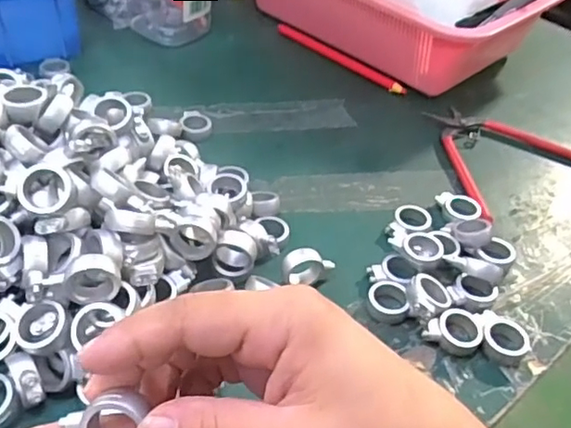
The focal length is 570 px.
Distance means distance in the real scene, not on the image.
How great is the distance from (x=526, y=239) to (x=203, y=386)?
0.268 m

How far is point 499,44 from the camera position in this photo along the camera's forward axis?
1.790 feet

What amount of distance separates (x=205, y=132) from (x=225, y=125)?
0.074ft

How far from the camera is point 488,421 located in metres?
0.298

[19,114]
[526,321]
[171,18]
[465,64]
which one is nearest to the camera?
[19,114]

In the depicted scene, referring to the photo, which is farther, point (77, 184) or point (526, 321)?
point (526, 321)

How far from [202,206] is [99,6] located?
1.179ft

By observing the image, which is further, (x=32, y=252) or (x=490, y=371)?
(x=490, y=371)

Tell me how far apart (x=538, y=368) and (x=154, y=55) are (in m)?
0.432

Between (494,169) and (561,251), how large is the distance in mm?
93

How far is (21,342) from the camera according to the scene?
272 millimetres

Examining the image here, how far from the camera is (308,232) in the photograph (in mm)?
391

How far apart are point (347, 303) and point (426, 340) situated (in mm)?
51

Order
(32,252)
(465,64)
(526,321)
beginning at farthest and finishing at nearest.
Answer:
(465,64) → (526,321) → (32,252)

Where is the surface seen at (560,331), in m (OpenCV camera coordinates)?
(0.164, 0.070, 0.343)

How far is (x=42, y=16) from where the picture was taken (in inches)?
19.26

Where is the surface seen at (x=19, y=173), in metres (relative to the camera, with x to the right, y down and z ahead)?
(-0.132, -0.020, 0.284)

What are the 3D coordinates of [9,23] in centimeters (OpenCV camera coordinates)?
(-23.1, -15.9, 47.9)

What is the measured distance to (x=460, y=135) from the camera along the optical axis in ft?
1.587

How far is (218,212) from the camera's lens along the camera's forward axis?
341 mm

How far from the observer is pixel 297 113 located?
1.603ft

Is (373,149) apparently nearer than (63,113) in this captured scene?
No

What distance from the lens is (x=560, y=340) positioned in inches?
13.28
